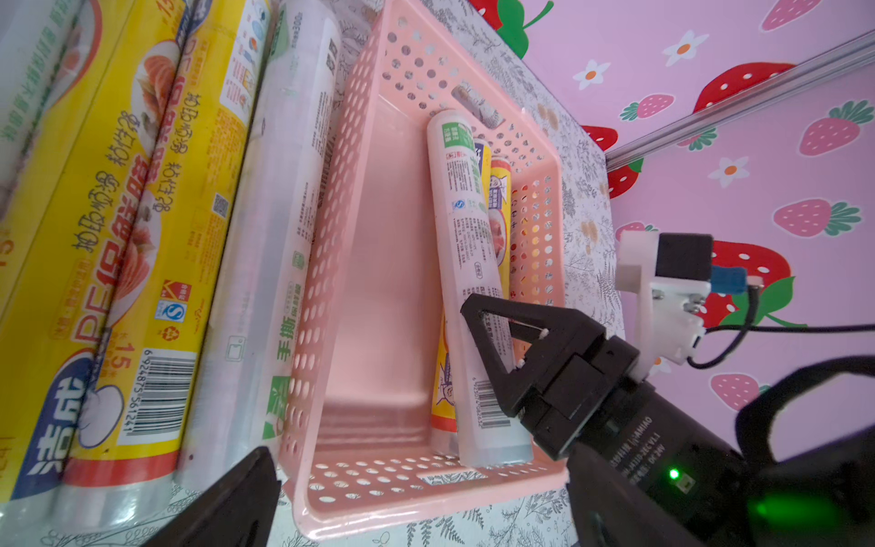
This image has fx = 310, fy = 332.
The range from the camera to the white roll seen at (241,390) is 16.1 cm.
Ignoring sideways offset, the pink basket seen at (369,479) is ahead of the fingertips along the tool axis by 5.6 cm.
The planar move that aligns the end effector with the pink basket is 3.6 cm left and 9.9 cm down.
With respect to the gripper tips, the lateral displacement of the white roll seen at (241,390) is 9.7 cm left.
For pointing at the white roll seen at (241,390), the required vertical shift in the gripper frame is down.
